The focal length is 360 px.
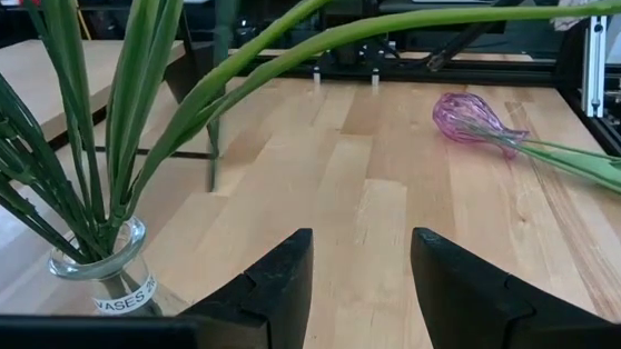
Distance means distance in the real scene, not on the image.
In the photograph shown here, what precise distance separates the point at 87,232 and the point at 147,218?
26.2 centimetres

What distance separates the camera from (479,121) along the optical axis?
1.423 feet

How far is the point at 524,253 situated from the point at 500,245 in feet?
0.067

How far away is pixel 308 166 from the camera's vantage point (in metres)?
0.442

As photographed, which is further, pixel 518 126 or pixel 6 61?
pixel 518 126

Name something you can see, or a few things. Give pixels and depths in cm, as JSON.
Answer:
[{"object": "purple bloom", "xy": [467, 117], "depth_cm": 44.0}, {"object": "vase", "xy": [100, 270], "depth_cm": 13.3}]

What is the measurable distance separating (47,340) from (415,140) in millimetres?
473

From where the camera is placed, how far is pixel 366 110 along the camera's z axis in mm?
563

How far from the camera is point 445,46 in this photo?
1.990 feet

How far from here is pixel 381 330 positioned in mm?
256

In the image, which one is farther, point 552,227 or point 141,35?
point 552,227

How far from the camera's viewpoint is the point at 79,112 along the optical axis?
11.4cm

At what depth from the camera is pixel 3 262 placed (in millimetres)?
337

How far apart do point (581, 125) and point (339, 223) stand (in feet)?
1.283

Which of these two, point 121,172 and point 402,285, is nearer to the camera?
point 121,172

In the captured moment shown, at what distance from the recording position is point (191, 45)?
553 mm

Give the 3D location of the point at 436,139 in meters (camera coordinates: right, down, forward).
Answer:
(0.168, -0.046, 0.475)

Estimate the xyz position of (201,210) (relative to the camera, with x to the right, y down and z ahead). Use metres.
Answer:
(-0.114, 0.038, 0.383)
